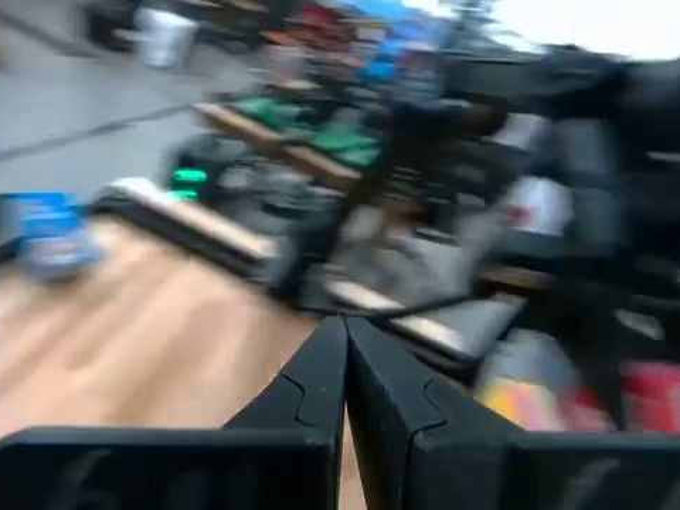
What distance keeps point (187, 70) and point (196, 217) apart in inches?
213.83

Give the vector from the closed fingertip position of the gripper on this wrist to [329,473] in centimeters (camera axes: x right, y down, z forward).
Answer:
(-0.3, -0.2, -7.2)

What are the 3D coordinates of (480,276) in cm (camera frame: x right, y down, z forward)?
(7.6, 1.2, 25.7)

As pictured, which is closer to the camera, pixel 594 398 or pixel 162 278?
pixel 594 398

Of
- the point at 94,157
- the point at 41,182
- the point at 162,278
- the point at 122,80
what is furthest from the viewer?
the point at 122,80

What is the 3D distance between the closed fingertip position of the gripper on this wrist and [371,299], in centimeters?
85.1

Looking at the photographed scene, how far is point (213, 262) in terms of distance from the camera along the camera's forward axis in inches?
32.13

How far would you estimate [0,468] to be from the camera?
3.4 cm

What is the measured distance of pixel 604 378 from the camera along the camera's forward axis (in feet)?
0.78

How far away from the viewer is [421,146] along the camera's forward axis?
1.911 feet

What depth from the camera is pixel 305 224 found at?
769 millimetres

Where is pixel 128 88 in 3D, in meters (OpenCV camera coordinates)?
(-2.154, -1.695, 4.512)

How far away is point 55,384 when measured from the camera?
47.0cm

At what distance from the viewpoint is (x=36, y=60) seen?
154.92 inches

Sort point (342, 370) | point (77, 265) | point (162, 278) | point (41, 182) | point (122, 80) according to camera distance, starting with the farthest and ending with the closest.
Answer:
point (122, 80), point (41, 182), point (162, 278), point (77, 265), point (342, 370)

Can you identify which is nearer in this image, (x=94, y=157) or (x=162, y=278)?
(x=162, y=278)

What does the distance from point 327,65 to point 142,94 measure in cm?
312.8

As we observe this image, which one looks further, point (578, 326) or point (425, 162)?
point (425, 162)

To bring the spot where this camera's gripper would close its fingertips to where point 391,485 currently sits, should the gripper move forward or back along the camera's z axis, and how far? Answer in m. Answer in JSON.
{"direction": "back", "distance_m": 0.041}

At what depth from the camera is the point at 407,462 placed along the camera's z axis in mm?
62

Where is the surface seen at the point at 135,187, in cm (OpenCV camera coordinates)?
(-41.0, -13.5, 89.1)

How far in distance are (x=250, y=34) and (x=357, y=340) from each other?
5.97 meters

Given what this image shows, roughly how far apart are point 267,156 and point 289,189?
1.14m

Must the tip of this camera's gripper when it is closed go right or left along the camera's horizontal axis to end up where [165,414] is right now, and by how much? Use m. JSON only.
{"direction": "left", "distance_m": 0.201}

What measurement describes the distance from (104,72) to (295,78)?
3382 millimetres

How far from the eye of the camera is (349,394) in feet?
0.29

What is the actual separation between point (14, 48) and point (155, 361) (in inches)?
187.73
